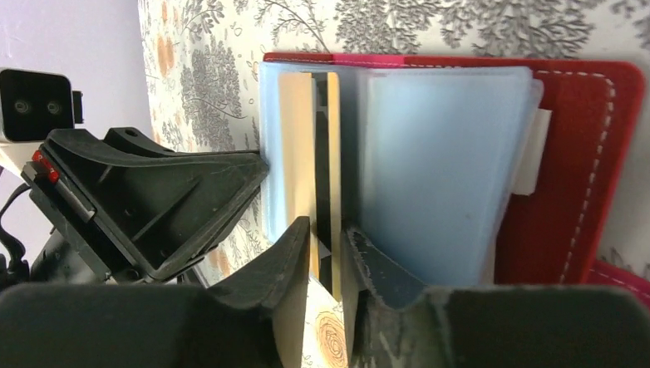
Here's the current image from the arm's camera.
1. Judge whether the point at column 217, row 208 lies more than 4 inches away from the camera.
Yes.
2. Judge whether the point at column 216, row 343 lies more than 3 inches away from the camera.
No.
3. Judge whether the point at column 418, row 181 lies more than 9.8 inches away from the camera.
No.
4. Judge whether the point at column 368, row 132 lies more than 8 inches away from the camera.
No.
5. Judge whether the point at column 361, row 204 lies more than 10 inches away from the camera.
No.
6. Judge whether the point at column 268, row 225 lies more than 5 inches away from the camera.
Yes.
